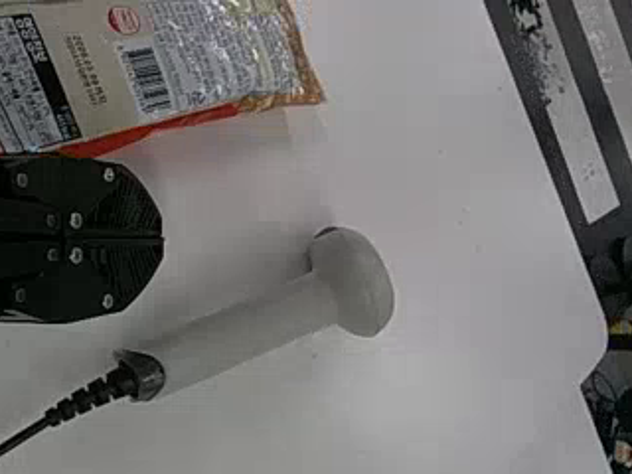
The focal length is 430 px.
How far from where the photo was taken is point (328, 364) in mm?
294

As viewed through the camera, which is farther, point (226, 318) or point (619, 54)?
point (619, 54)

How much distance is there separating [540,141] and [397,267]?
6.532 feet

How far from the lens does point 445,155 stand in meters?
0.407

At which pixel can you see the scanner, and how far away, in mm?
[253,324], 211 mm

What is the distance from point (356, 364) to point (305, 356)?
0.144 feet

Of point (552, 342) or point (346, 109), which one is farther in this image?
point (552, 342)

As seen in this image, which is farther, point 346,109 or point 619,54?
point 619,54

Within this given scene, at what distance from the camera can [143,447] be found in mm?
220

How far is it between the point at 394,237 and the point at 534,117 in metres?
2.011

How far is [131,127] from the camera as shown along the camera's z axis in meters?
0.217

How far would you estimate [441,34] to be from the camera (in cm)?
44.1

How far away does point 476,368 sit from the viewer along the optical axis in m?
0.377

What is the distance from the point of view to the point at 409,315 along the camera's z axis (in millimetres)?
345

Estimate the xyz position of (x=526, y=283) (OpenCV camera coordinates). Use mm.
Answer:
(211, 47, 440)

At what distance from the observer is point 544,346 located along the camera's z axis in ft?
1.433

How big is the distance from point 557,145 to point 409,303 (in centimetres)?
212.7

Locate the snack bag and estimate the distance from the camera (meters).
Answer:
(194, 58), 0.235 meters

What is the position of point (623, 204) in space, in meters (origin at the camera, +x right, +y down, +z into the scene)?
(1.655, -0.176, 2.380)
